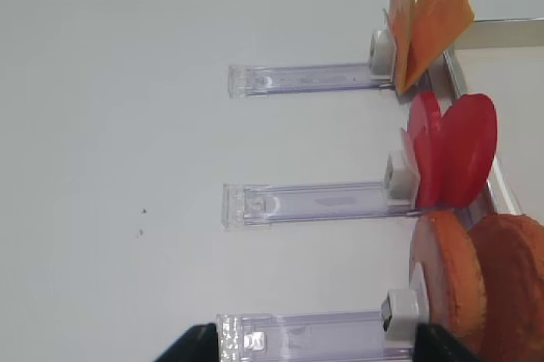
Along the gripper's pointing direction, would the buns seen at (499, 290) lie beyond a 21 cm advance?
no
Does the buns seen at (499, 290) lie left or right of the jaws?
Going by the photo, right.
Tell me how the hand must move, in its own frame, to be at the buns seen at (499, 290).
Move 10.3 cm right, 6.5 cm down and 14.4 cm forward.
